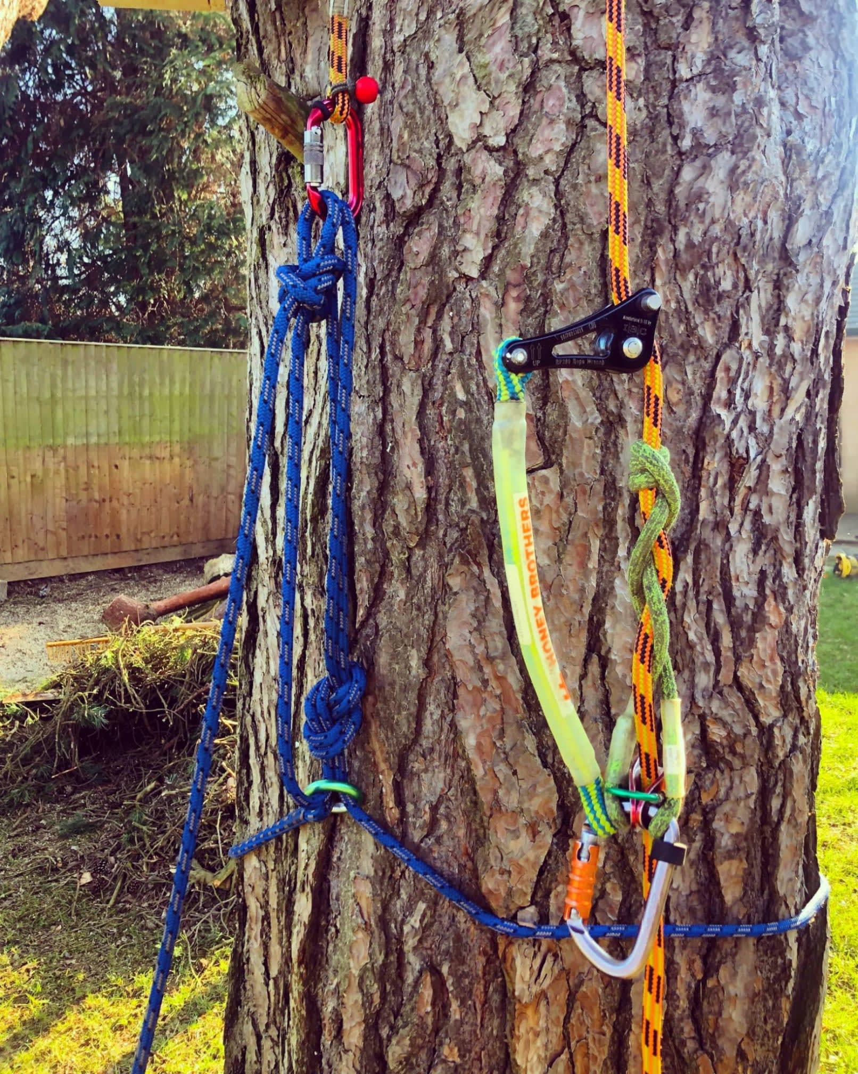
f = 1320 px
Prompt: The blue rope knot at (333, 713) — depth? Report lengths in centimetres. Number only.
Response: 107.9

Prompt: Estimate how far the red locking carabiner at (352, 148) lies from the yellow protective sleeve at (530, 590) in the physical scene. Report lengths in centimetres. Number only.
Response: 40.0

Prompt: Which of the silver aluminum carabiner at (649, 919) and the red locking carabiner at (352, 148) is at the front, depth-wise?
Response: silver aluminum carabiner

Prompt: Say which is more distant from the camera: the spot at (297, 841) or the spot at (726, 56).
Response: spot at (297, 841)

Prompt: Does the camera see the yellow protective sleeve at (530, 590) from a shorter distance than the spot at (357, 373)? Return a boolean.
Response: True

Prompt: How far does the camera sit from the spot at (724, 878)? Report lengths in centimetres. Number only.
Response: 105.8

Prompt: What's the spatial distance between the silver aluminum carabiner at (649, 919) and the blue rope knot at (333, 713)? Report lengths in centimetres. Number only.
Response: 31.0

